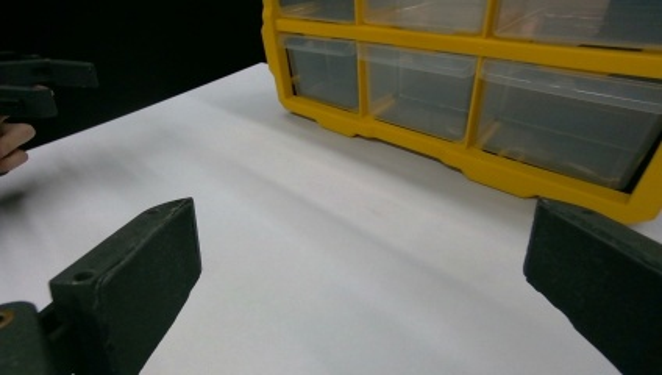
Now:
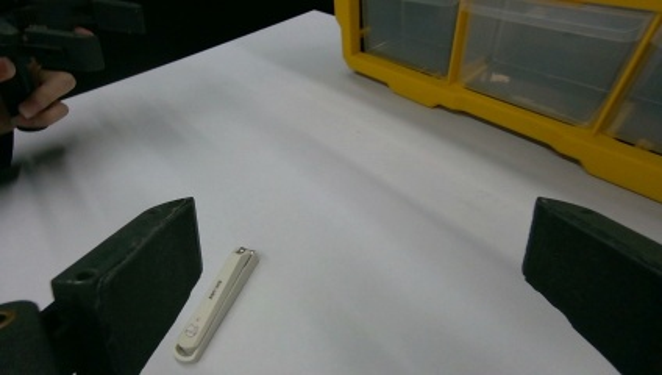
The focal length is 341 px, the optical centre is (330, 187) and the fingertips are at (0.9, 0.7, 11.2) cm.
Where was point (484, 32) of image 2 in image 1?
[388, 74]
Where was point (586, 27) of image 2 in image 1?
[440, 68]
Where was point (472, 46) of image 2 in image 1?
[377, 85]
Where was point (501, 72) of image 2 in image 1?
[406, 105]
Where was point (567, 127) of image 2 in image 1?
[448, 143]
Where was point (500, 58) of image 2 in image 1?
[405, 94]
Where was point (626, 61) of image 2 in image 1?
[473, 91]
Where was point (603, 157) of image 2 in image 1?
[476, 165]
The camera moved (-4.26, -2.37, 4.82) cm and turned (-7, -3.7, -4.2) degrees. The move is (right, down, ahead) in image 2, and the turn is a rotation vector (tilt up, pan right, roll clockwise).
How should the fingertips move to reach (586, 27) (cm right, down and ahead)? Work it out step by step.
Same point in image 1: (440, 68)
Lens distortion: small
Corrected for the turn = (440, 68) rotated by (7, 3.7, 4.2) degrees = (482, 25)
Parallax in x = 482 - 586 = -104 px
Pixels from centre = 482 - 330 = 152 px
Depth = (focal length * move right - pixels from centre * move ahead) / parallax = (341 * (-4.26) - 152 * 4.82) / (-104) = (-1452.66 - 732.64) / (-104) = -2185.3 / (-104) = 21.0 cm
Right of the camera ~ 16.0 cm
Down from the camera ~ -10.0 cm
Offset = (right, down, depth) - fingertips = (16.0, -10.0, 21.0) - (0.9, 0.7, 11.2) = (15.1, -10.7, 9.8) cm
Is that point where the fingertips would close? no
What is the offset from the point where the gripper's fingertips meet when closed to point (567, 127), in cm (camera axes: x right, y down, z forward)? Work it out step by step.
Same point in image 1: (448, 143)
Lens distortion: small
Corrected for the turn = (448, 143) rotated by (7, 3.7, 4.2) degrees = (481, 108)
Parallax in x = 481 - 567 = -86 px
Pixels from centre = 481 - 330 = 151 px
Depth = (focal length * move right - pixels from centre * move ahead) / parallax = (341 * (-4.26) - 151 * 4.82) / (-86) = (-1452.66 - 727.82) / (-86) = -2180.48 / (-86) = 25.4 cm
Right of the camera ~ 17.9 cm
Down from the camera ~ -4.5 cm
Offset = (right, down, depth) - fingertips = (17.9, -4.5, 25.4) - (0.9, 0.7, 11.2) = (17.0, -5.2, 14.2) cm
Is that point where the fingertips would close? no
